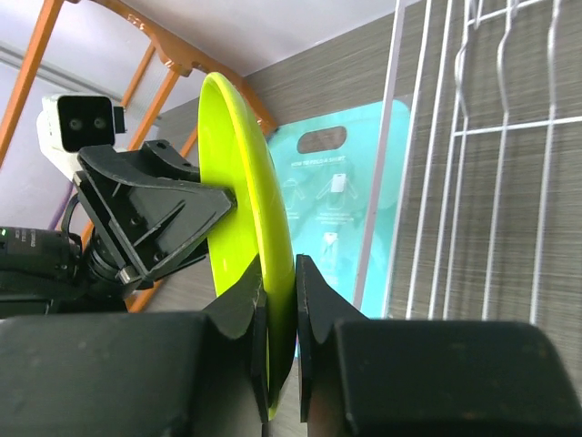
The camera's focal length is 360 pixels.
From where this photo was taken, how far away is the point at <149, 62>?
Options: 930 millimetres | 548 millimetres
548 millimetres
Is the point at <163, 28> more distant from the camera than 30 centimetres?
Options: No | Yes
Yes
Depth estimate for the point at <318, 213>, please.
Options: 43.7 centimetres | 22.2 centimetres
43.7 centimetres
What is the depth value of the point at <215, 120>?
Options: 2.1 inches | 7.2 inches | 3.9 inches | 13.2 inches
7.2 inches
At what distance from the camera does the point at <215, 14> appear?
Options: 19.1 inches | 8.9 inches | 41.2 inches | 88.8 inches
19.1 inches
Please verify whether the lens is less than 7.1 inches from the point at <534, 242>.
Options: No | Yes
No
